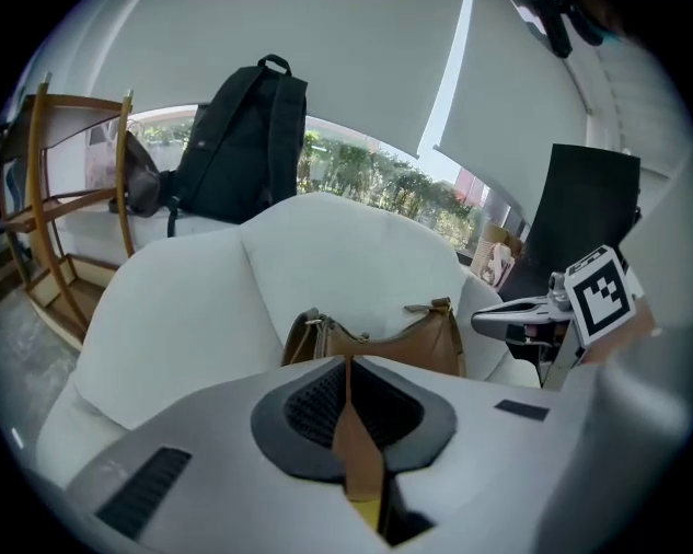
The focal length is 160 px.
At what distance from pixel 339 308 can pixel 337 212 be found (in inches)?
5.94

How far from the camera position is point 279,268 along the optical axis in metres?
0.210

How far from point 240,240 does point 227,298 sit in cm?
7.9

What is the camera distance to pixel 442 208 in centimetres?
92.6

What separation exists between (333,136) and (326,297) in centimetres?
67.8

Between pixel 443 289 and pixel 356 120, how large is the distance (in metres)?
0.602

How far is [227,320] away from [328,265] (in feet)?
0.486

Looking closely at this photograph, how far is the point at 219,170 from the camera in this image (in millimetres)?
303

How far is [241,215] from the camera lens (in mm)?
351

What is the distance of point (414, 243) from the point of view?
308 mm

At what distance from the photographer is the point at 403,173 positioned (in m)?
0.732

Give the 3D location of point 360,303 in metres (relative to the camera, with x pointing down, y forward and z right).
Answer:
(0.042, 0.255, 0.022)

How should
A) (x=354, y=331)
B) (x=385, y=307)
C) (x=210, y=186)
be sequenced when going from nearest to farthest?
(x=354, y=331), (x=385, y=307), (x=210, y=186)

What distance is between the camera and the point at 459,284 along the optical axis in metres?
0.342

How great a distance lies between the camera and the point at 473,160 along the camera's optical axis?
491mm

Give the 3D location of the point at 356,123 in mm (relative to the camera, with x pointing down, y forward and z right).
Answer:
(-531, 444, 33)

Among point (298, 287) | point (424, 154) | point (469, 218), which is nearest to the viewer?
point (298, 287)

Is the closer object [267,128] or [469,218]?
[267,128]

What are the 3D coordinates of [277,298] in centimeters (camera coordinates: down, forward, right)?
(2.8, 20.8, -9.1)

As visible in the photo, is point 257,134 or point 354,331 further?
point 257,134

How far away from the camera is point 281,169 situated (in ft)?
1.189

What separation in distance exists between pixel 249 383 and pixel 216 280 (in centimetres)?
14.5

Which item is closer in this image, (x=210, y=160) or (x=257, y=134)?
(x=210, y=160)
